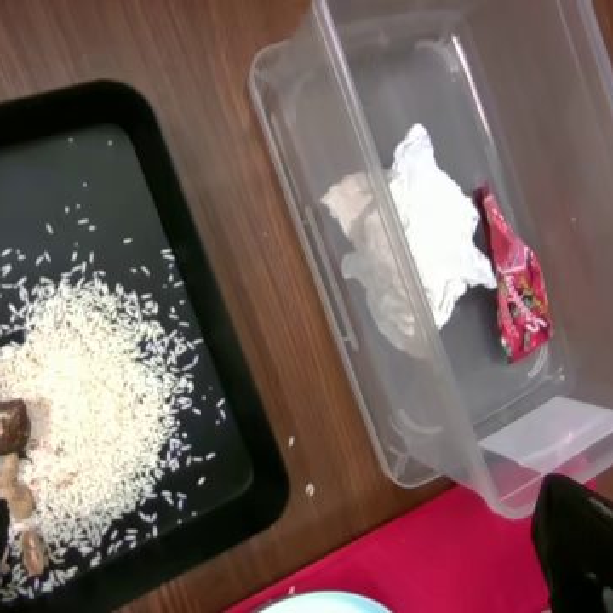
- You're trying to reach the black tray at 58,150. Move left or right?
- left
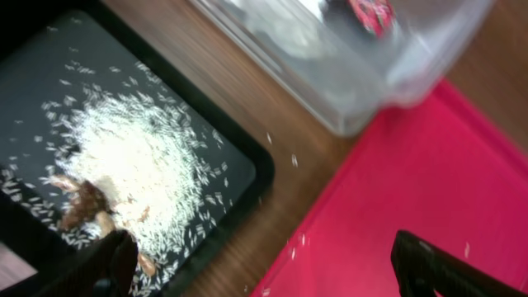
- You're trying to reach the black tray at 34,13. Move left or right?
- left
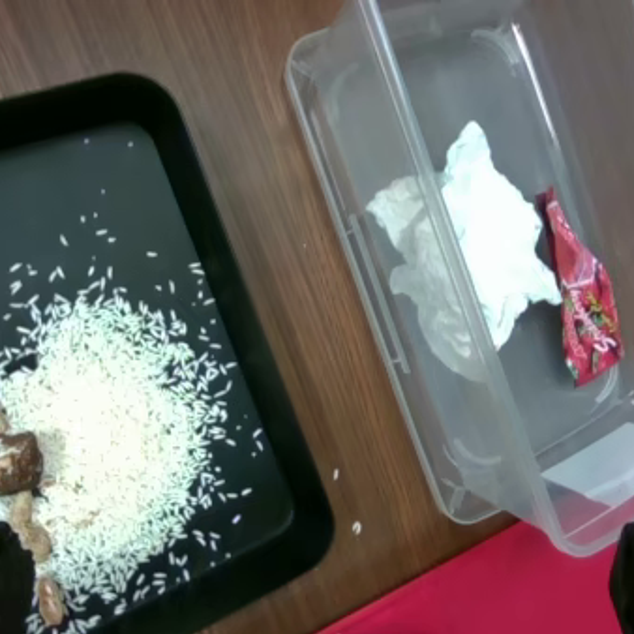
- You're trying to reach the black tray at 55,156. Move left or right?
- left
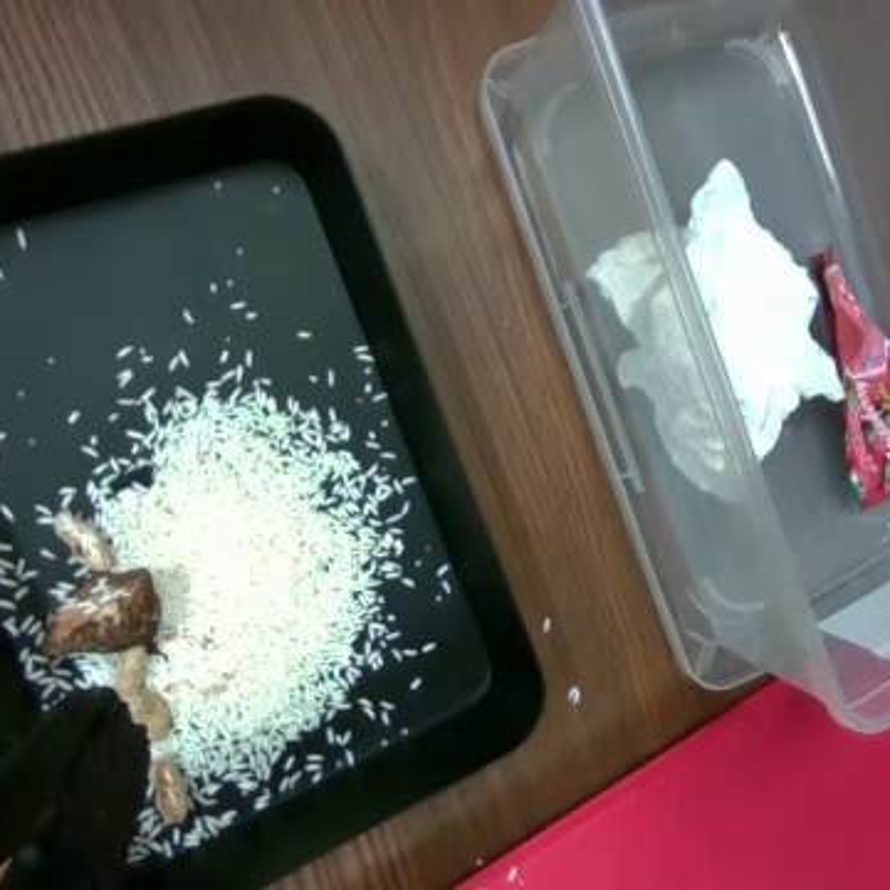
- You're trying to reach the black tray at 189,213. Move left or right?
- left
